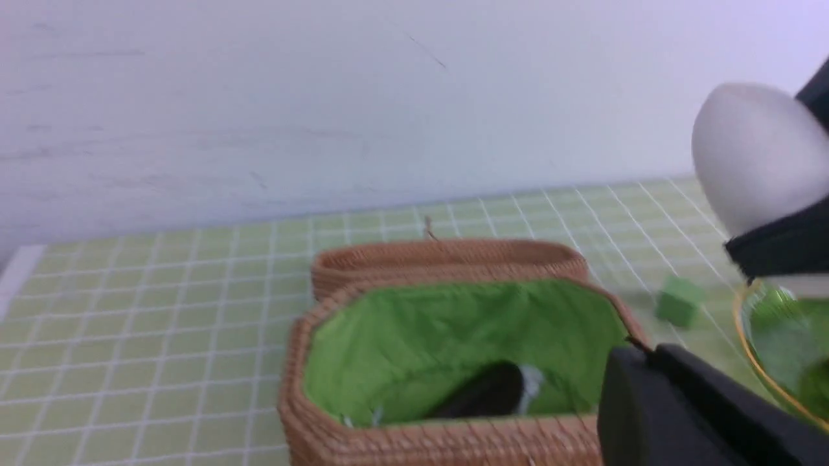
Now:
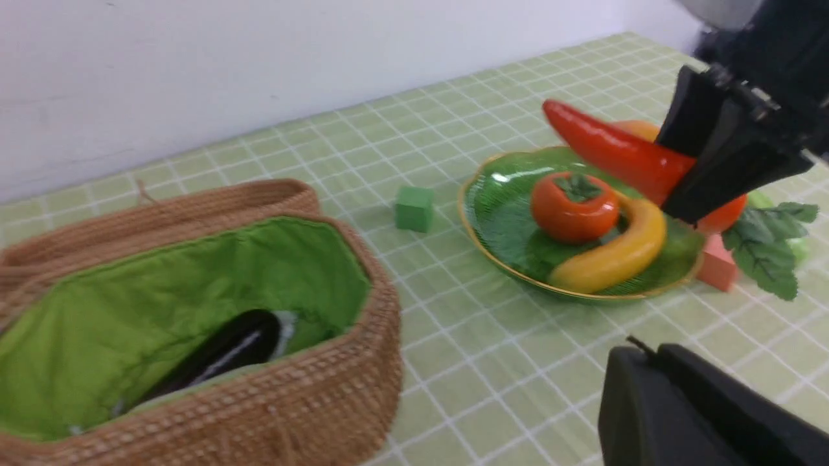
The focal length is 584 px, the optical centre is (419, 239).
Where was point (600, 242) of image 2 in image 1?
out of view
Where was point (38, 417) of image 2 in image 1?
[329, 400]
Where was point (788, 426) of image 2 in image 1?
on the gripper
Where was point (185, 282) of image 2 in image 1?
[460, 318]
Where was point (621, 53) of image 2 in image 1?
out of view
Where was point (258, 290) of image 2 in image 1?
[518, 342]
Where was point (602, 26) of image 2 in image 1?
out of view
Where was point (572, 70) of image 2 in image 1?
out of view
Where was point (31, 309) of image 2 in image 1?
[345, 308]
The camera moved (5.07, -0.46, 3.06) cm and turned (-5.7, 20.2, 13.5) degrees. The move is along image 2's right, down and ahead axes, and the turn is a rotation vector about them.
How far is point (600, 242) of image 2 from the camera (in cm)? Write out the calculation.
Same point in image 1: out of view, so can't triangulate
Depth by eye ≈ 61.6 cm
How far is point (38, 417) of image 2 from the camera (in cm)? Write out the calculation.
Same point in image 1: (329, 400)
Lens distortion: small
Without the rotation = (329, 400) rotated by (5.7, -20.2, -13.5) degrees = (143, 397)
Shift in x = 143 - 38 = 105 px
Pixels from centre = 143 - 419 = -276 px
Depth = (focal length · move right - pixels from centre · move ahead) / shift = (584 · 5.07 - (-276) · 3.06) / 105 = (2960.88 - (-844.56)) / 105 = 3805.44 / 105 = 36.2 cm
